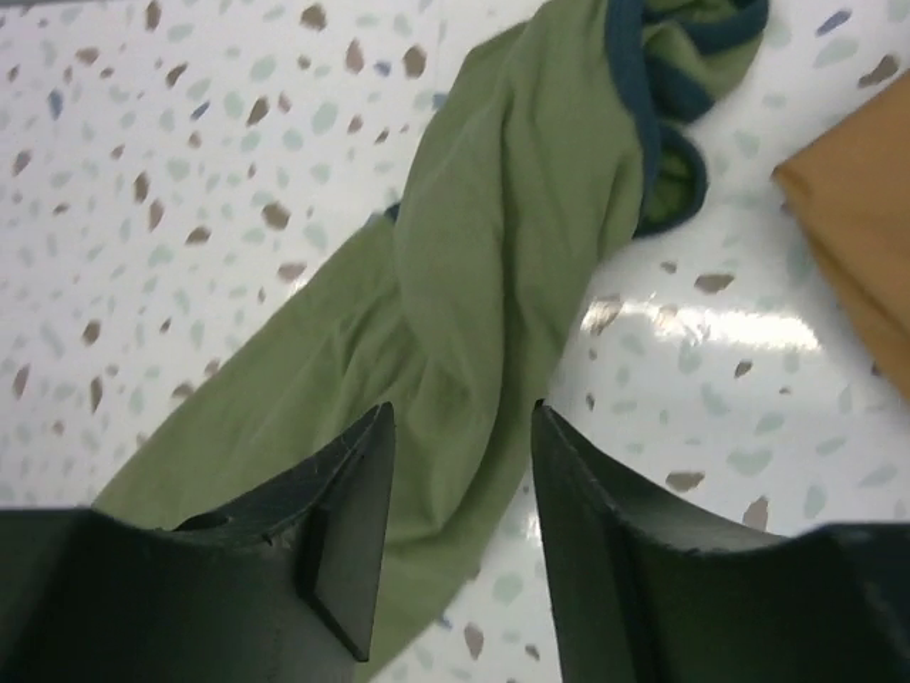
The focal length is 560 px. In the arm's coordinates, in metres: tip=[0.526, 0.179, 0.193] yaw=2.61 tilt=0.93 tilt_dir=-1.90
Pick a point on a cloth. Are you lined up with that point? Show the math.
Cloth: at (441, 313)
Spot straight below the gripper: (538, 392)
Offset right in the picture ≈ -0.043 m
Offset up in the picture ≈ 0.040 m
Picture right, in the arm's axes = (cos(yaw), sin(yaw)) = (cos(2.61), sin(2.61)) = (-0.862, 0.507)
Picture up, in the arm's axes = (-sin(yaw), cos(yaw)) = (-0.507, -0.862)
Move = offset right * picture right + offset up * picture up = -0.043 * (-0.862, 0.507) + 0.040 * (-0.507, -0.862) = (0.017, -0.056) m
New position = tip + move = (0.526, 0.179) + (0.017, -0.056) = (0.543, 0.123) m
Distance to move = sqrt(0.017^2 + (-0.056)^2) = 0.059 m
Lined up (within 0.02 m)? 0.059 >= 0.02, so no
